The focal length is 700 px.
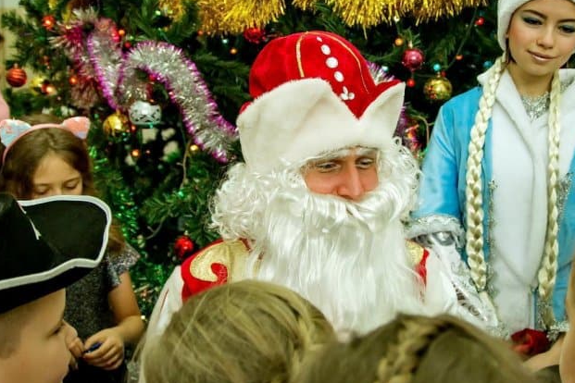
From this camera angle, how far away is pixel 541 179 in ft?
7.07

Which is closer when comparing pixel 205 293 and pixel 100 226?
pixel 205 293

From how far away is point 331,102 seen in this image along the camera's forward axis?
1.71 metres

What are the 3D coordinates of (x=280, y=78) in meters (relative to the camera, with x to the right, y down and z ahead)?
(-0.02, -0.29, 1.77)

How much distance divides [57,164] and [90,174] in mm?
150

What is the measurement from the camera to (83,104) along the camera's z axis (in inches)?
128

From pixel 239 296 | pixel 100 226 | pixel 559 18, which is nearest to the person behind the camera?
pixel 239 296

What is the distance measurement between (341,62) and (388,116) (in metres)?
0.19

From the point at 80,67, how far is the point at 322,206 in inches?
72.4

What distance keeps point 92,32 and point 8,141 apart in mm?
912

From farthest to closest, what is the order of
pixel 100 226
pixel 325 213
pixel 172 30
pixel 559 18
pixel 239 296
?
pixel 172 30 → pixel 559 18 → pixel 325 213 → pixel 100 226 → pixel 239 296

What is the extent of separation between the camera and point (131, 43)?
2980 millimetres

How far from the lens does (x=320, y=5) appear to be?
2.81m

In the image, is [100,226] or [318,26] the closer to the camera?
[100,226]

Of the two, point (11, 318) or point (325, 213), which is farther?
point (325, 213)

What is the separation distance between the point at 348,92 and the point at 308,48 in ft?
0.50

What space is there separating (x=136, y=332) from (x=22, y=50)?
68.7 inches

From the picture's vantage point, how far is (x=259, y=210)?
1820mm

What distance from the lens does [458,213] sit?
2.25 meters

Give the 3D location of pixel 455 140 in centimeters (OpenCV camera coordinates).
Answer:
(55, -17, 225)

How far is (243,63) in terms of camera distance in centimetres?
308

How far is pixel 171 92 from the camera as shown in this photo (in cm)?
287

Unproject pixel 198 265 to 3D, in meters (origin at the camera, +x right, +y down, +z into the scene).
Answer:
(-0.22, 0.19, 1.81)
